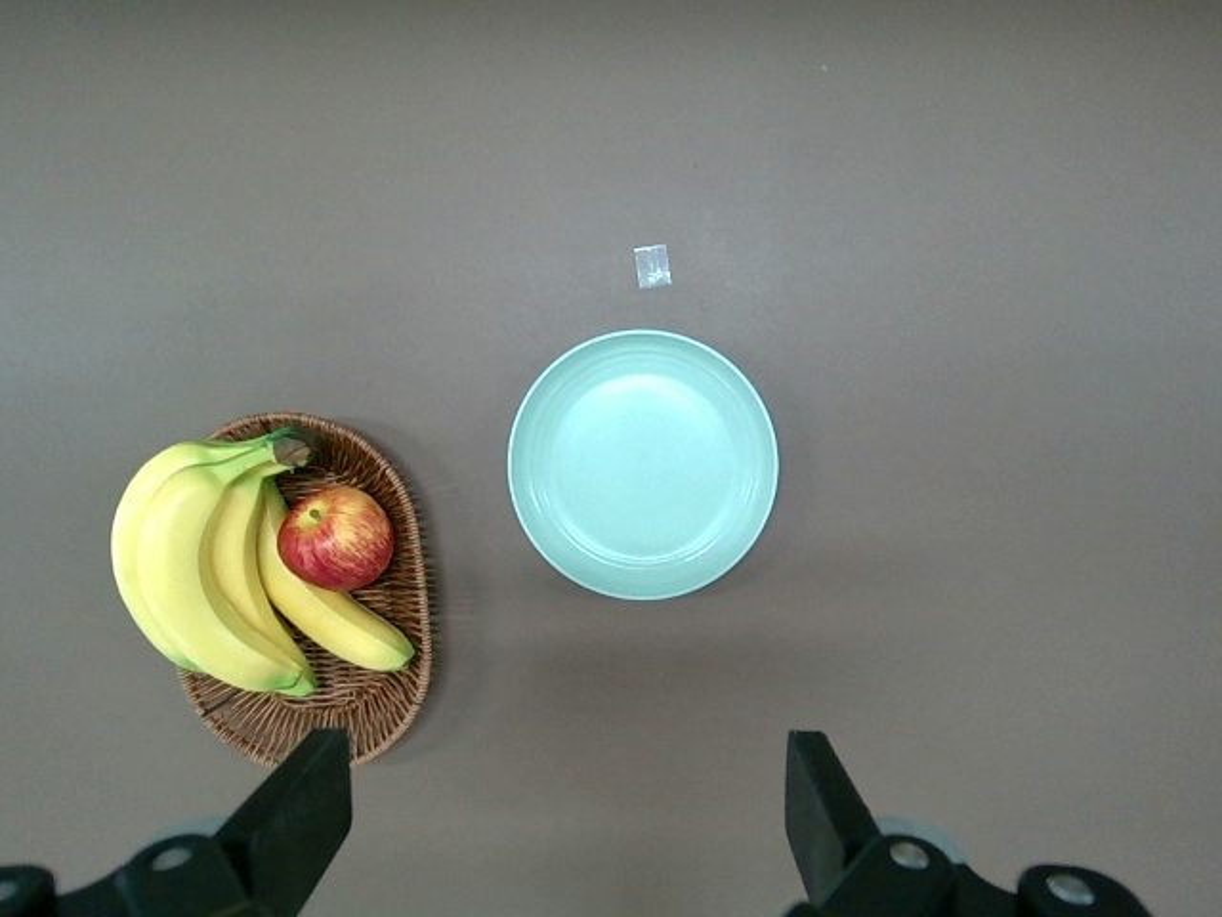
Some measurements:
The breadth of the plate @ (642,440) is about 20 centimeters.
distance from the brown wicker basket @ (375,705) to the plate @ (642,440) is roughly 30 centimeters
The width of the red-yellow apple is 7 centimeters.
